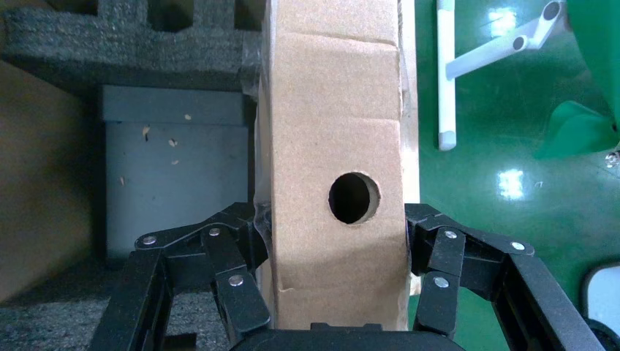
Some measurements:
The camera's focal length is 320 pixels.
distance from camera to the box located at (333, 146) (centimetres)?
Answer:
12 centimetres
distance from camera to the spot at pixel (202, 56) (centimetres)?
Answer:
30 centimetres
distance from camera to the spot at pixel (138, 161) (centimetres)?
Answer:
38 centimetres
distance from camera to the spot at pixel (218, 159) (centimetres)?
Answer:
40 centimetres
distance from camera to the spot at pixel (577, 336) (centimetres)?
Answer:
7 centimetres
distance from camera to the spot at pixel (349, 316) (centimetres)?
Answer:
12 centimetres
